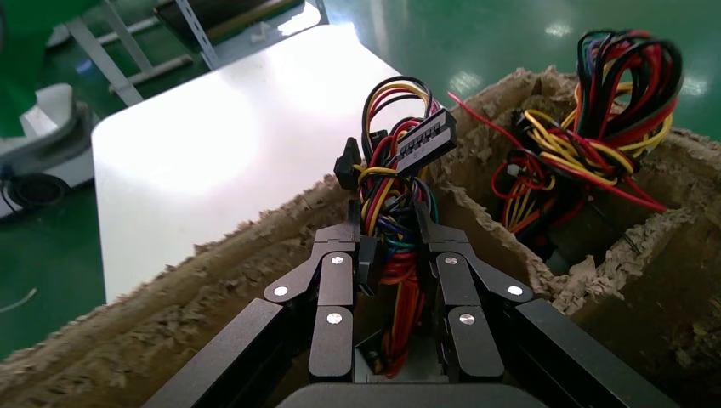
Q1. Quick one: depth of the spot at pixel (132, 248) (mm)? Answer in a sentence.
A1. Seen from the camera, the spot at pixel (132, 248) lies at a depth of 545 mm.

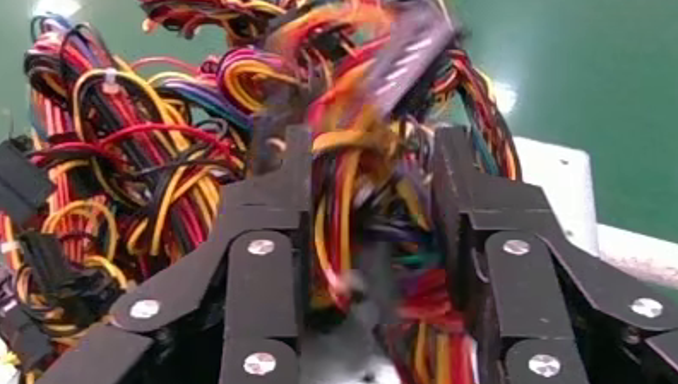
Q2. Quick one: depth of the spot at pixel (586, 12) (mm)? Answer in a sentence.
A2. Seen from the camera, the spot at pixel (586, 12) lies at a depth of 2419 mm.

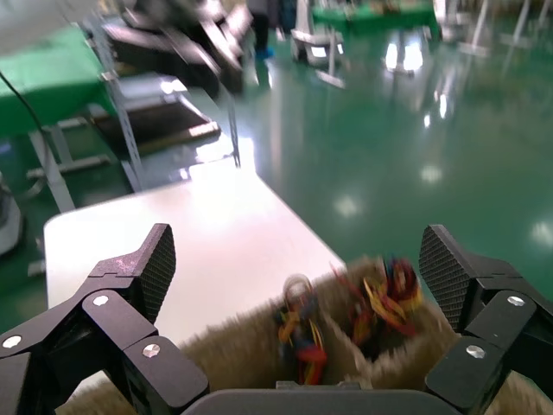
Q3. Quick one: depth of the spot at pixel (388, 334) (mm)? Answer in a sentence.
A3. Seen from the camera, the spot at pixel (388, 334) lies at a depth of 401 mm.

